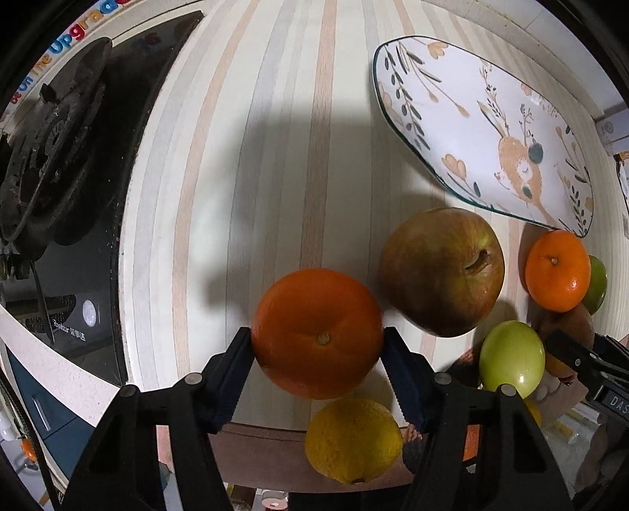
1. Of the two, the spot at pixel [166, 257] and the red-green apple near [442, 271], which is closest to the camera?
Weighing the spot at pixel [166, 257] against the red-green apple near [442, 271] for camera distance, the nearer is the red-green apple near [442, 271].
2. How far is the large orange near [319, 315] to the red-green apple near [442, 271]? Answer in m.
The large orange near [319, 315] and the red-green apple near [442, 271] sit about 0.053 meters from each other.
3. Does the camera see the spot at pixel [492, 168] at a greater distance than the large orange near [319, 315]?
Yes
4. Do you think the lemon near [354, 440] or the spot at pixel [195, 289] is closer to the camera?
When the lemon near [354, 440] and the spot at pixel [195, 289] are compared by distance to the camera, the closer is the lemon near [354, 440].
5. Give me the range from the camera to the spot at pixel [317, 212]. Answer in m.
Relative to the camera, the spot at pixel [317, 212] sits at a depth of 0.141 meters.
6. In the actual world, the spot at pixel [195, 289] is how far from the lemon near [354, 440]? Answer in m.
From the spot at pixel [195, 289] to the lemon near [354, 440] it is 0.128 meters.
